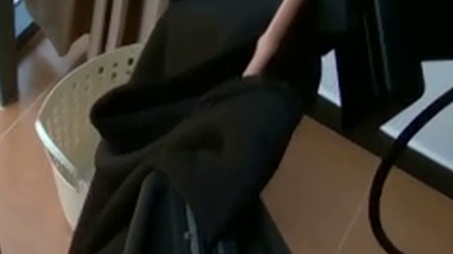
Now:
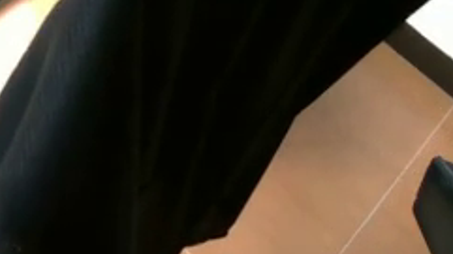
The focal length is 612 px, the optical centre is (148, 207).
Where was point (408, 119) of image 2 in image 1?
[340, 186]
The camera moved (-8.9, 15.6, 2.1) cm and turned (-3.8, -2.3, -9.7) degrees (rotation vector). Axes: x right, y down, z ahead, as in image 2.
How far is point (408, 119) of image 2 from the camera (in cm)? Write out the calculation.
In image 1: (340, 186)
Lens distortion: small
Without the rotation = (340, 186) rotated by (3.8, 2.3, 9.7) degrees = (372, 180)
Parallax in y = 180 − 119 = 61 px
Pixels from centre = 180 − 207 = -27 px
Depth = (focal length × move down − pixels from centre × move ahead) ÷ parallax = (612 × 15.6 − (-27) × 2.1) ÷ 61 = (9547.2 − (-56.7)) ÷ 61 = 9603.9 ÷ 61 = 157.4 cm
